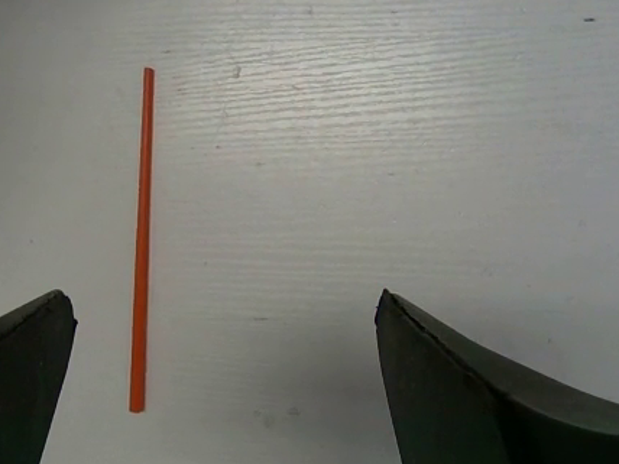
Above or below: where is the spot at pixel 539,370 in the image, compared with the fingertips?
Below

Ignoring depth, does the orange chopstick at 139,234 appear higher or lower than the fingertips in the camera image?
Higher

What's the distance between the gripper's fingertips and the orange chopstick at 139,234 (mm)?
Around 167 millimetres

